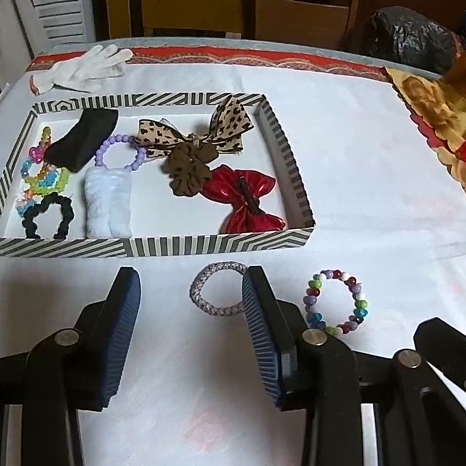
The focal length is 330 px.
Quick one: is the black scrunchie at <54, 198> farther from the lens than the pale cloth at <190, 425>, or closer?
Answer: farther
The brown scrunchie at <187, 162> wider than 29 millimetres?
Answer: yes
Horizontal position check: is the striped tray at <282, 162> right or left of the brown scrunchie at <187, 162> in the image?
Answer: right
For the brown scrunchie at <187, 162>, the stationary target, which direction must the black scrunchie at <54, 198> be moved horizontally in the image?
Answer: right
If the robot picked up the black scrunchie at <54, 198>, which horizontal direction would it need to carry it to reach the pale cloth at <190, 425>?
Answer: right
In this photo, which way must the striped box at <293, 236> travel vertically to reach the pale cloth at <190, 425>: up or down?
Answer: down
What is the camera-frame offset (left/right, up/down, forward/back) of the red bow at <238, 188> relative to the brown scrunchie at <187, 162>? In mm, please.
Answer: right: 55 millimetres / down: 29 millimetres / back: 14 millimetres
